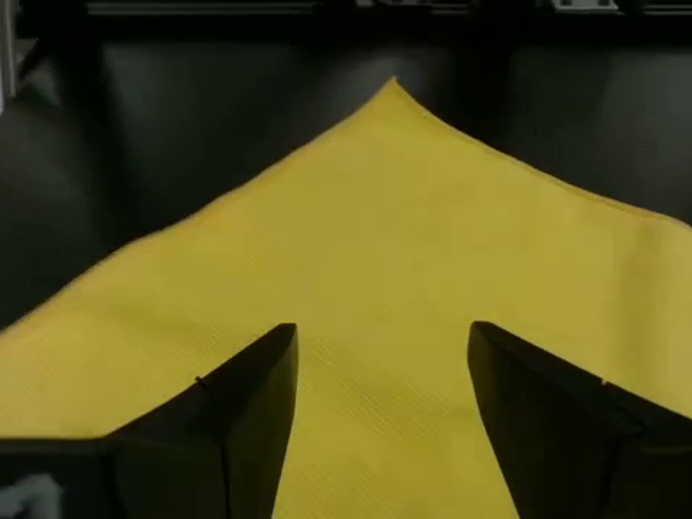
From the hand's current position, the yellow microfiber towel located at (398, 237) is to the right.
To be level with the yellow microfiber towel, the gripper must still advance 4.8 inches.
